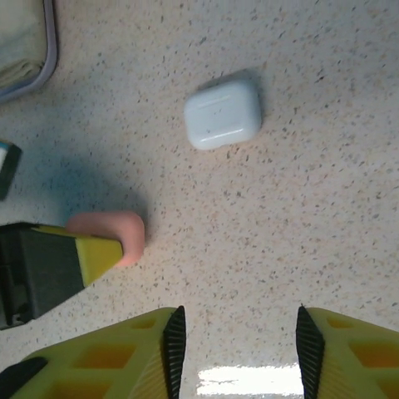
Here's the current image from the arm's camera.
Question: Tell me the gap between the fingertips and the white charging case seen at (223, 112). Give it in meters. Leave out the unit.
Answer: 0.172

